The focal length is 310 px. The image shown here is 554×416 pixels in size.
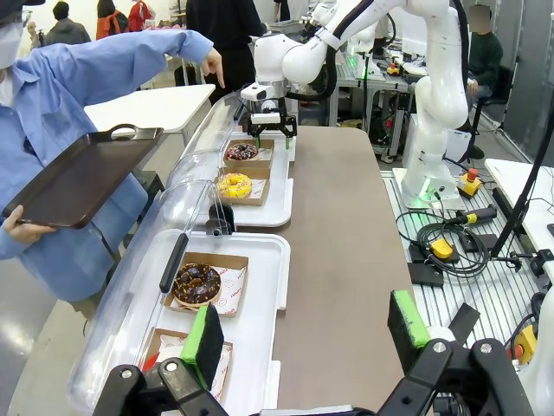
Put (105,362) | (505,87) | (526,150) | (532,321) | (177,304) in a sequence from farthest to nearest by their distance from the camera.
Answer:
(526,150), (505,87), (532,321), (177,304), (105,362)

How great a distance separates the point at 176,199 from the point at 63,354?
137.9 cm

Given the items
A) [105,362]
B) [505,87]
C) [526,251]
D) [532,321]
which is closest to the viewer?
[105,362]

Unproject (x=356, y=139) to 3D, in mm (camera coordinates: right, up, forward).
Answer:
(275, 252, 1044)

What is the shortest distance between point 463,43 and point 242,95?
63.6 centimetres

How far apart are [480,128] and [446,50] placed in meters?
3.174

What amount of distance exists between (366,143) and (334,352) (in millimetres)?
748

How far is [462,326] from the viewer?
63.1cm

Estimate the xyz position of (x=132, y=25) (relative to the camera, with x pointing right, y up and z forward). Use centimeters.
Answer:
(-181.3, 234.0, 314.4)

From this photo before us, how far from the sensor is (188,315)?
0.525 metres

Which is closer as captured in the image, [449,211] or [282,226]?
[282,226]

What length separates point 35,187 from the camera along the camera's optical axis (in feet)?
1.449

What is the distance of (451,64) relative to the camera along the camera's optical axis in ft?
2.278

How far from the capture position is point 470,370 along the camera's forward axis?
0.079 meters

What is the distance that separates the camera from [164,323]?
0.516 m

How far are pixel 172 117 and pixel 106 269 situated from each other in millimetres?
856

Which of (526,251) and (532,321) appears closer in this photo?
(532,321)

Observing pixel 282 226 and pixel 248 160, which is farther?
pixel 248 160

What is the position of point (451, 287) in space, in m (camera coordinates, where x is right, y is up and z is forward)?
(0.469, -0.200, 0.738)

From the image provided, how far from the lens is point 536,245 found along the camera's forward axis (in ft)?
2.395

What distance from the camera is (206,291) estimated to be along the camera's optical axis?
1.807 ft

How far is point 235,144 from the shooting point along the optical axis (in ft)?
3.151

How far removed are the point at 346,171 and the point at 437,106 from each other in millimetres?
336
